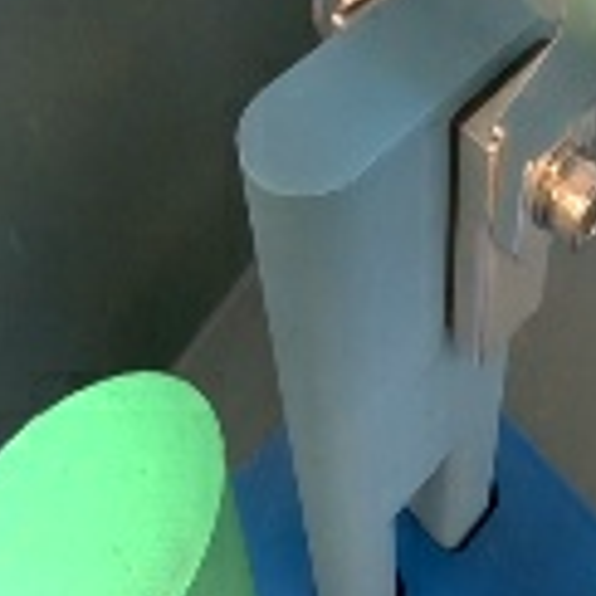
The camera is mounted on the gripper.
Query: Given the spot at column 383, row 359 and the spot at column 153, row 261, return the one farther from the camera. Tell me briefly.
Result: The spot at column 153, row 261 is the more distant one.
Query: Given the spot at column 158, row 80 and the spot at column 359, row 251, return the one farther from the camera. Tell me briefly.
Result: The spot at column 158, row 80 is the more distant one.
Query: Given the spot at column 329, row 588 and the spot at column 2, row 471, return the one farther from the camera. Tell me briefly.
Result: The spot at column 329, row 588 is the more distant one.
Query: Depth of the spot at column 310, row 456 from the viewer? Tell me briefly.
Result: 14.8 centimeters from the camera.
Query: How much distance lies between the spot at column 329, row 588 and the spot at column 383, row 359, point to point? Tell me briefly.
Result: My estimate is 5.9 centimeters.
Query: How far is it from the spot at column 359, row 251 over to the spot at column 158, row 80? Tell me briefly.
Result: It comes to 16.2 centimeters.
